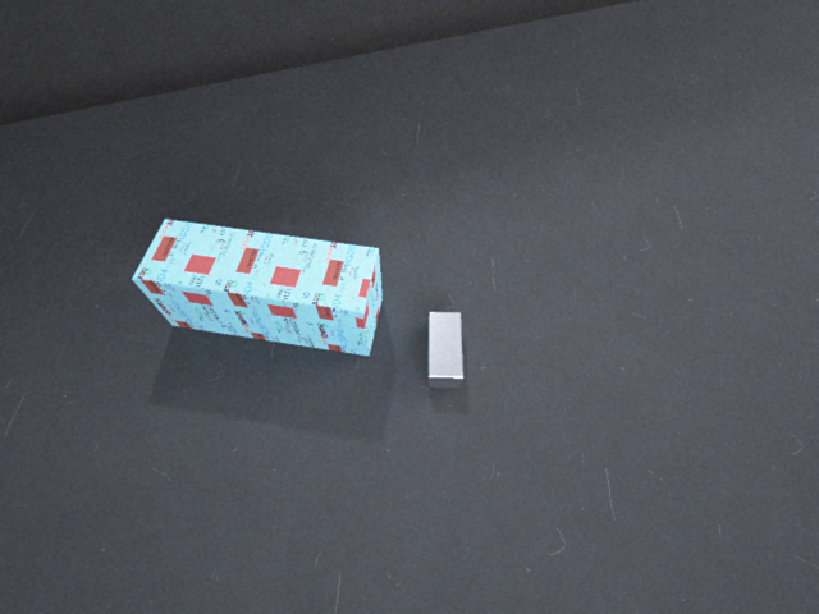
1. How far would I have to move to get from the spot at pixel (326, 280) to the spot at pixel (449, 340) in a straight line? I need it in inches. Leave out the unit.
4
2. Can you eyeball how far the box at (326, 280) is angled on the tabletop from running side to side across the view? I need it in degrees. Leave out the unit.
9
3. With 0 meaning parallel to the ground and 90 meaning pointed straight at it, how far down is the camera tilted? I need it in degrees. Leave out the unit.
59
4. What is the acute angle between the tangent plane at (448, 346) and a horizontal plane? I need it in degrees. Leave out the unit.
0
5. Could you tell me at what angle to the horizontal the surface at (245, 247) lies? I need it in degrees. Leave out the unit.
0
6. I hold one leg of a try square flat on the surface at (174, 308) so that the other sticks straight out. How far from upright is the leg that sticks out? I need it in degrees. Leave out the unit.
90
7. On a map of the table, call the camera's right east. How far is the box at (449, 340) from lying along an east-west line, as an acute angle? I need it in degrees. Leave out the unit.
89
